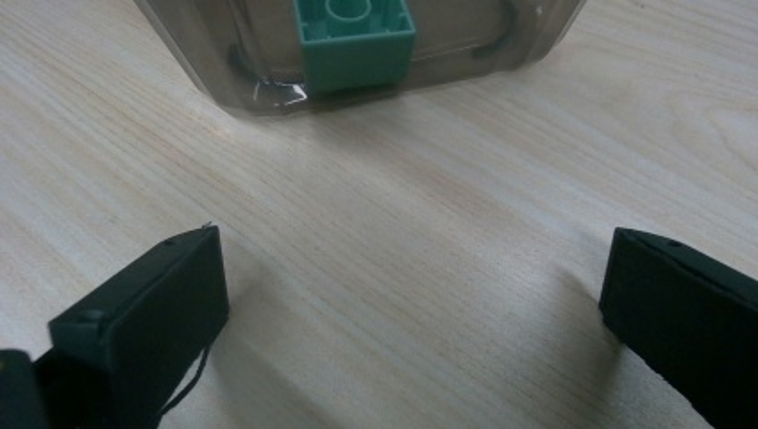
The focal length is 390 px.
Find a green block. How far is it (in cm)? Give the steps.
Location: (356, 33)
Edge pixels: (302, 47), (415, 32)
Apparent span = sqrt((415 - 302)**2 + (47 - 32)**2) = 114 px
Physical span ~ 3.1 cm
Distance = focal length * physical span / apparent span = 390 * 3.1 / 114 = 10.6 cm
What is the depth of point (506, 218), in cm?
10.8
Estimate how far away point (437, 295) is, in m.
0.098
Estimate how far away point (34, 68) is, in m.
0.136
